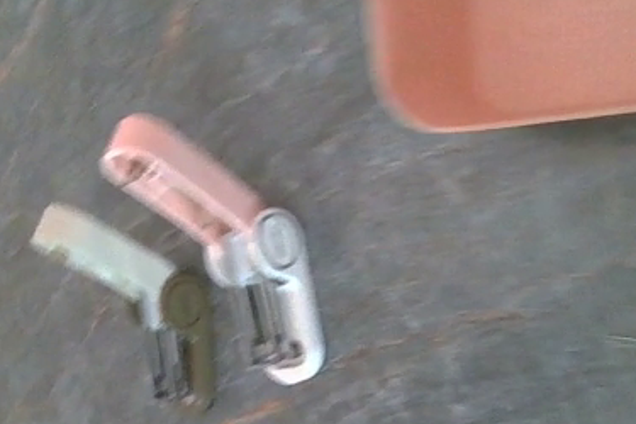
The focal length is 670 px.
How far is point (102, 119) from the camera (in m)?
0.332
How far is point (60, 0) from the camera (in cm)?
34.4
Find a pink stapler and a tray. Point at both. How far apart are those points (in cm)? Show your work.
Pink stapler: pixel (255, 245), depth ≈ 23.6 cm
Tray: pixel (482, 43), depth ≈ 19.7 cm
Offset across the image ≈ 9.1 cm
Depth offset = 23.6 - 19.7 = 3.9 cm
Straight-line distance = √(offset across the image² + depth offset²) = √(9.1² + 3.9²) = 9.9 cm
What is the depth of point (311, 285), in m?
0.253
